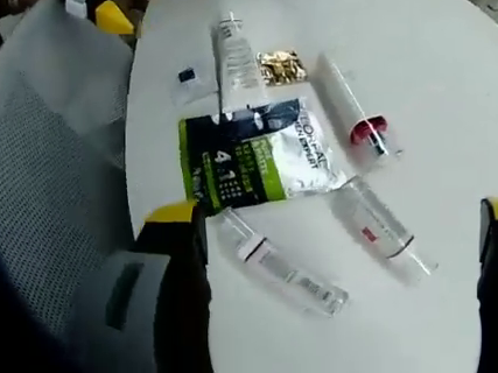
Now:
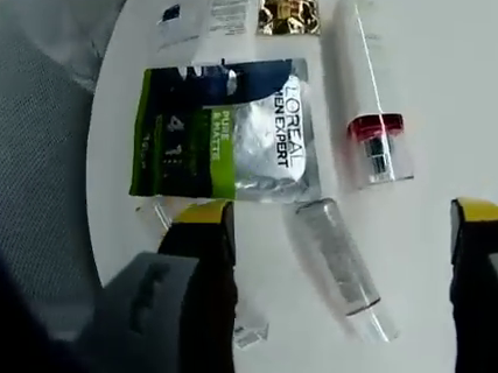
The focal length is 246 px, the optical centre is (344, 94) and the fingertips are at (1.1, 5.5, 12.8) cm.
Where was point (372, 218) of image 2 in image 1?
[385, 186]
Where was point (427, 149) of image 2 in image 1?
[409, 134]
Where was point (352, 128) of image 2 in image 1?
[354, 134]
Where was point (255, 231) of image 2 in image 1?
[308, 218]
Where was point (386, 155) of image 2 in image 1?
[381, 144]
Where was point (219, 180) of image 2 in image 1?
[271, 188]
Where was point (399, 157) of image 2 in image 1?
[389, 141]
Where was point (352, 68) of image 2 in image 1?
[342, 95]
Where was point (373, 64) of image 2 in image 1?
[353, 91]
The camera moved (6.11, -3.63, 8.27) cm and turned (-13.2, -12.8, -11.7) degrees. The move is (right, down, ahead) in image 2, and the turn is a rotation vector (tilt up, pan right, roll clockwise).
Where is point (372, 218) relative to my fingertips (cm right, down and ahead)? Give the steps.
In image 1: (385, 186)
Lens distortion: significant, but it mostly cancels in the depth
With the camera's turn undone = (385, 186) rotated by (13.2, 12.8, 11.7) degrees = (426, 141)
Shift in y = 141 − 218 = -77 px
Pixels from centre = 141 − 94 = 47 px
Depth = (focal length × move down − pixels from centre × move ahead) ÷ shift = (246 × (-3.63) − 47 × 8.27) ÷ (-77) = (-892.98 − 388.69) ÷ (-77) = -1281.67 ÷ (-77) = 16.6 cm
Right of the camera ≈ 2.1 cm
Down from the camera ≈ 9.3 cm
From the fingertips = (right, down, depth) − fingertips = (2.1, 9.3, 16.6) − (1.1, 5.5, 12.8) = (1.0, 3.8, 3.8) cm
Would closing now pinch that exact spot? no
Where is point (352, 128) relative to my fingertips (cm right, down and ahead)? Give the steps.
In image 1: (354, 134)
Lens distortion: small
With the camera's turn undone = (354, 134) rotated by (13.2, 12.8, 11.7) degrees = (407, 84)
Shift in x = 407 − 352 = 55 px
Pixels from centre = 407 − 344 = 63 px
Depth = (focal length × move right − pixels from centre × move ahead) ÷ shift = (246 × 6.11 − 63 × 8.27) ÷ 55 = (1503.06 − 521.01) ÷ 55 = 982.05 ÷ 55 = 17.9 cm
Right of the camera = (x − centre x) × depth ÷ focal length = (352 − 344) × 17.9 ÷ 246 = 0.6 cm
Down from the camera = (y − centre y) × depth ÷ focal length = (128 − 94) × 17.9 ÷ 246 = 2.5 cm
From the fingertips = (right, down, depth) − fingertips = (0.6, 2.5, 17.9) − (1.1, 5.5, 12.8) = (-0.5, -3.0, 5.1) cm
Would closing now pinch that exact spot? no
